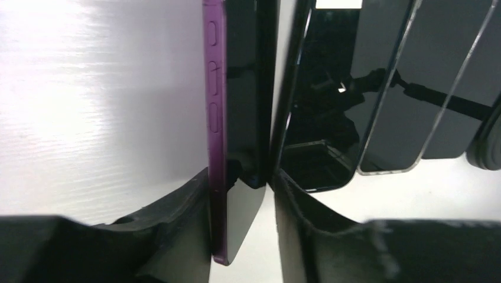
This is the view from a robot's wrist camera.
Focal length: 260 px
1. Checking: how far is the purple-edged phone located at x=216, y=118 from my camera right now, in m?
0.093
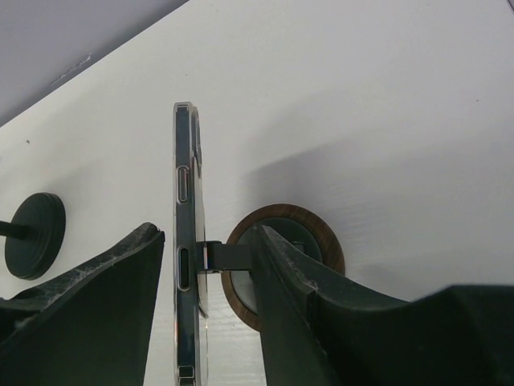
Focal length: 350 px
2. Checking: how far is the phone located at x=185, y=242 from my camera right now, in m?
0.156
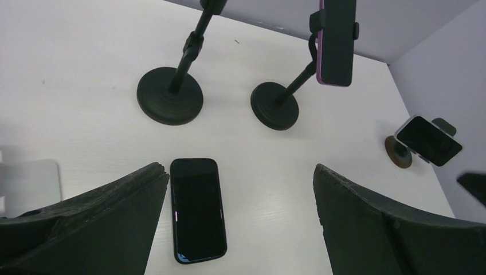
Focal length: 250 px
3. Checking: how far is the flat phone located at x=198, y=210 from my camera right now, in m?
0.368
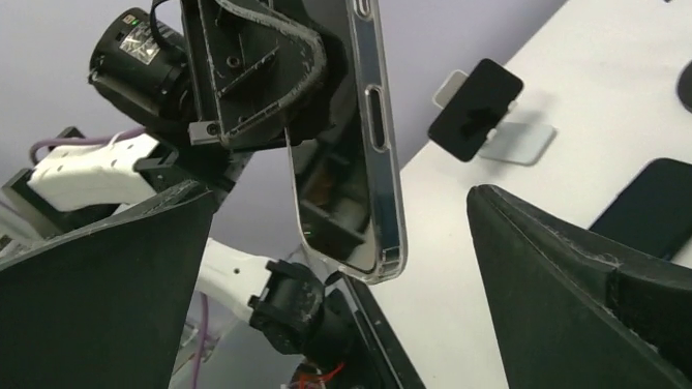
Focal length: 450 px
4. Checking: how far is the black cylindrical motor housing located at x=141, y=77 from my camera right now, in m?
0.283
